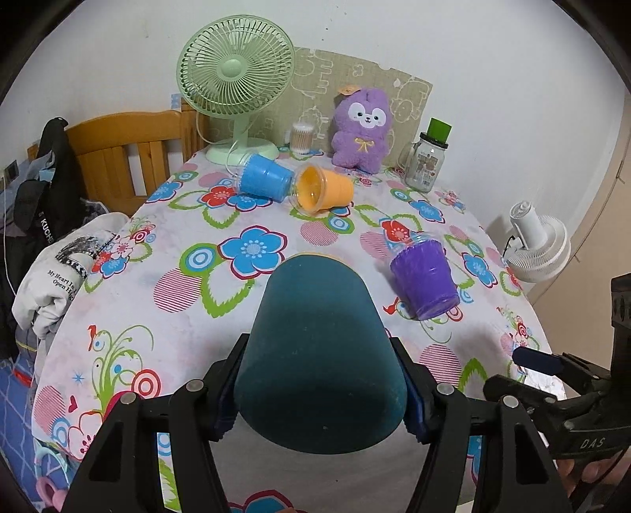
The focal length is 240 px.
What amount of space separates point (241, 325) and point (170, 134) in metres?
0.608

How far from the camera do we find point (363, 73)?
17.41 inches

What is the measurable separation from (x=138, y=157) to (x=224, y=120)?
314mm

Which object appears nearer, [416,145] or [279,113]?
[416,145]

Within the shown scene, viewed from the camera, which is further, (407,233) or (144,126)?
(144,126)

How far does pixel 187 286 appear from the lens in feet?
0.772

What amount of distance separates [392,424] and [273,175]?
350 millimetres

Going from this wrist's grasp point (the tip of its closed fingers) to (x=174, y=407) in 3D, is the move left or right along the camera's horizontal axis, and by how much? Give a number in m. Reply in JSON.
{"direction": "left", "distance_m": 0.046}

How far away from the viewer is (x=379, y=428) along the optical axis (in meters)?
0.073

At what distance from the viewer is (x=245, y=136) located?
1.555ft

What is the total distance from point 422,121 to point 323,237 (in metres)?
0.507

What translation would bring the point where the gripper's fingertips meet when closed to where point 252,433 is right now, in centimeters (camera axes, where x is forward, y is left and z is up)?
(2.3, 5.0, -8.7)

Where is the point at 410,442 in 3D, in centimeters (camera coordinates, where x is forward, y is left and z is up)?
(16.3, -8.1, -14.5)

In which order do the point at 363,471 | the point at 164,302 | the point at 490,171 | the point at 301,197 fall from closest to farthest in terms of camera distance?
the point at 363,471 → the point at 164,302 → the point at 301,197 → the point at 490,171

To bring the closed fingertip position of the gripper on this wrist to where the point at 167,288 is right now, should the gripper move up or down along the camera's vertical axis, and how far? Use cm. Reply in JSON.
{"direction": "up", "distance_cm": 2.1}

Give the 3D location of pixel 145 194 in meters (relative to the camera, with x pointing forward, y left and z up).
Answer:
(0.637, 0.584, 0.274)

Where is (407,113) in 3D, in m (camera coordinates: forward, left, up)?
(0.515, -0.242, 0.436)

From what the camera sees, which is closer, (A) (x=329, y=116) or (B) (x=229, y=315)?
(B) (x=229, y=315)

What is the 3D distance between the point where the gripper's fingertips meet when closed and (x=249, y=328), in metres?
0.109

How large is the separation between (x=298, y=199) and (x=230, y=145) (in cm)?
27.8

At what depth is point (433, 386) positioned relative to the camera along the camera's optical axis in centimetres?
7.5

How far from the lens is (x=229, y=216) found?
0.331 meters

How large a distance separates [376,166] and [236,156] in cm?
32.7

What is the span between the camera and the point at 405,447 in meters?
0.159

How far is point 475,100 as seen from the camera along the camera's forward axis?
0.449 metres

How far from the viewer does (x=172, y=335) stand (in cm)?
19.4

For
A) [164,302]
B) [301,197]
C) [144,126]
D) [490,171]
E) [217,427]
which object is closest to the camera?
[217,427]
